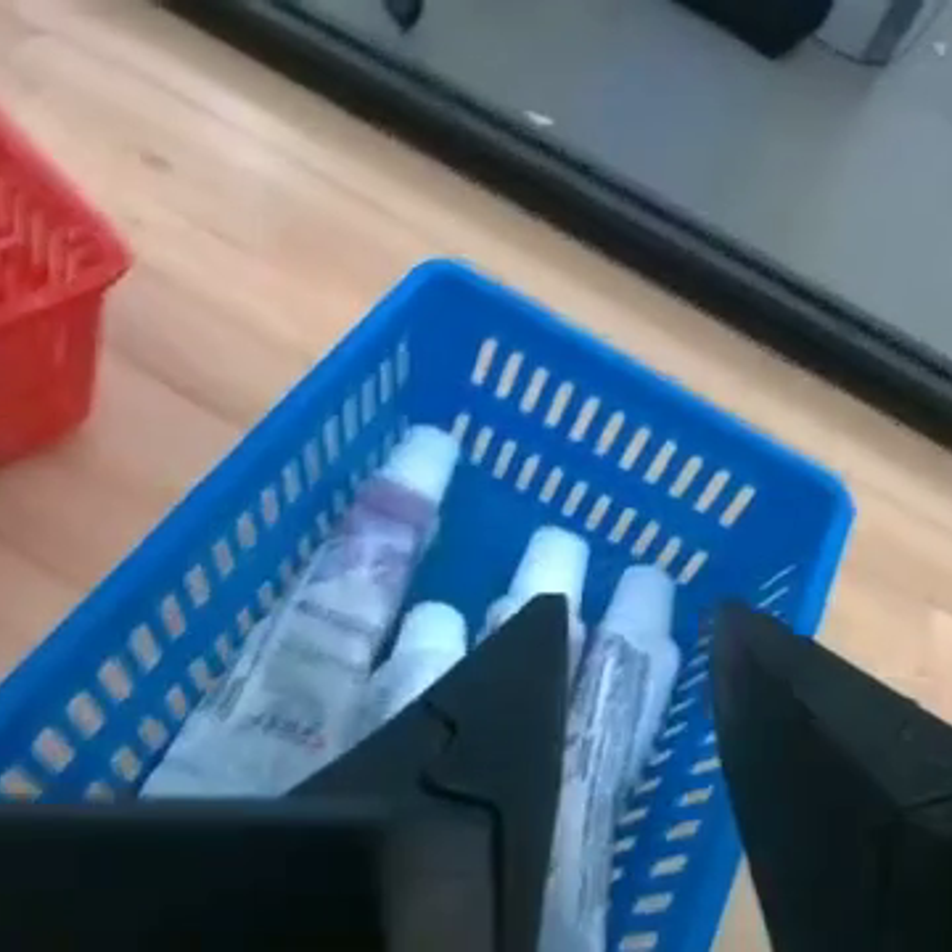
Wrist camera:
1. Which direction, left or right, do you sweep the black frame rail located at (847, 316) to get it closer to the gripper, as the camera sees it?
(a) right
(b) left
b
2. Suppose the black frame rail located at (847, 316) gets flicked horizontally so it leaves the picture as soon as possible. Does it go left or right?
(a) left
(b) right
b
